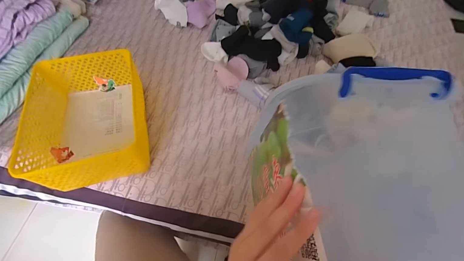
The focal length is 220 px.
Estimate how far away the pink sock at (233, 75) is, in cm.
60.6
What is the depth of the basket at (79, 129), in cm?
49.2
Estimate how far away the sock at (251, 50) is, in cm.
62.9
